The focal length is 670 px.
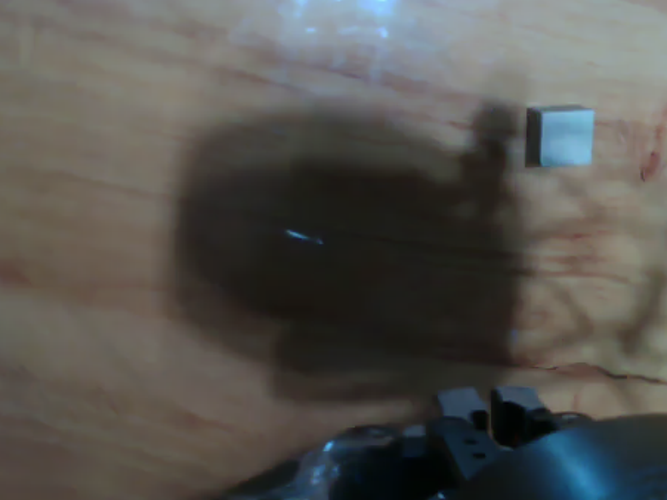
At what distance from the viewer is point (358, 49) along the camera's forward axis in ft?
1.257

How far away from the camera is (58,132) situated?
15.63 inches

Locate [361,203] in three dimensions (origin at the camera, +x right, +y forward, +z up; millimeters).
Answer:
(17, 410, 29)

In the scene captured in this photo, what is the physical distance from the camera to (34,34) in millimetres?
380

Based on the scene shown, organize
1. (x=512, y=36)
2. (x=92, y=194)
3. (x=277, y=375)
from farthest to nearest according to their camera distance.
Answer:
(x=277, y=375) > (x=92, y=194) > (x=512, y=36)

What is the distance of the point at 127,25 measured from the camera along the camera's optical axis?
379mm

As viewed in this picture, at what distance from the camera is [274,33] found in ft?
1.248

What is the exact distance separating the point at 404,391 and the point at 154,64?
0.256 metres

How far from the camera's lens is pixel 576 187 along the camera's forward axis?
1.337 feet

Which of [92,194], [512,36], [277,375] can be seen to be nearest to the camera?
[512,36]

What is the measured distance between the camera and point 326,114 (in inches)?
15.51

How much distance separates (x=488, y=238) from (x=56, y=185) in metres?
0.263

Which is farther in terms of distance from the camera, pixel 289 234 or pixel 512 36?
pixel 289 234

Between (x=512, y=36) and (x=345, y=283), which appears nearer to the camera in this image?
(x=512, y=36)

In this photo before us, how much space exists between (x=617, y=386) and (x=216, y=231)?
0.942 feet

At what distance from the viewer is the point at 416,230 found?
1.362 ft

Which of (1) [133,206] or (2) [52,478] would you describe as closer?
(1) [133,206]

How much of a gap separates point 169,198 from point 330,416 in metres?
0.178

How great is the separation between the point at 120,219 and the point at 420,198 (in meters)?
0.182

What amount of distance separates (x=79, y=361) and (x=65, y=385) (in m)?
0.019

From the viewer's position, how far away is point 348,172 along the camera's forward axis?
1.327 ft

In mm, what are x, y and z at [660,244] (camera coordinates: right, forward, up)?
(209, 419, 3)

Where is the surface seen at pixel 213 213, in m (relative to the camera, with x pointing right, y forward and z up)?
(-0.073, 0.412, 0.022)
